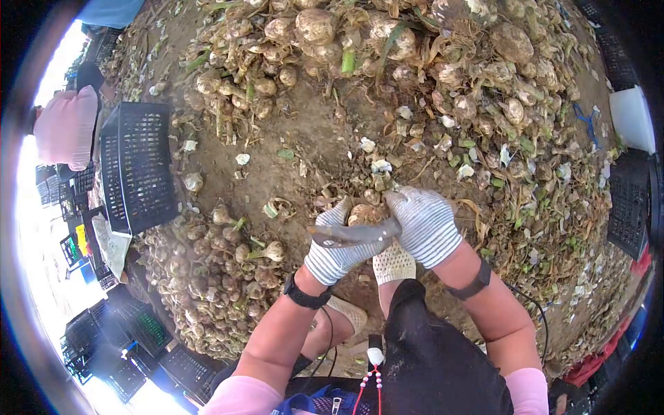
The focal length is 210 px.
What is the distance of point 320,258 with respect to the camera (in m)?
0.27

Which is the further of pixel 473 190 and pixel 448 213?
pixel 473 190

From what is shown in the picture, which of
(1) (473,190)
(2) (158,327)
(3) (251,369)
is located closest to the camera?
(3) (251,369)

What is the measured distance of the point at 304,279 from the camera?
266mm

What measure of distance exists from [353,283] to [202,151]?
58.9 centimetres

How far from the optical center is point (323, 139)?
1.454ft

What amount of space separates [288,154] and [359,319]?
443 millimetres

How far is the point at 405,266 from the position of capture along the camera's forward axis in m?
0.43

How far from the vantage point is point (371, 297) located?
51.9cm

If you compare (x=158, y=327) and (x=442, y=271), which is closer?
(x=442, y=271)

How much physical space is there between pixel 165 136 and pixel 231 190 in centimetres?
37.7

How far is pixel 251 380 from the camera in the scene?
7.46 inches

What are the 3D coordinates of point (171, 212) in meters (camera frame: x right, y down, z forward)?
(-0.605, 0.020, 0.580)

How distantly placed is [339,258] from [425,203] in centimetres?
12.2

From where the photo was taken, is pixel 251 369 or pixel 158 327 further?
pixel 158 327

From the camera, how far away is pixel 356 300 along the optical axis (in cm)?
53.0

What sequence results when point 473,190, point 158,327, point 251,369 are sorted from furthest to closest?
1. point 158,327
2. point 473,190
3. point 251,369

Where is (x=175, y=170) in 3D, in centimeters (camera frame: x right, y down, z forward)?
(-56.4, -12.4, 55.4)

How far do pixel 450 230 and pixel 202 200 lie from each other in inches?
26.31

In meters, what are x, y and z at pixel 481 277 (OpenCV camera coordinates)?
(0.184, 0.092, 0.219)

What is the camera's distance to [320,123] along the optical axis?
17.17 inches

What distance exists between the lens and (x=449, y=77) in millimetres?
240

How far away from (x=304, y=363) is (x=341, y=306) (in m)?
0.18
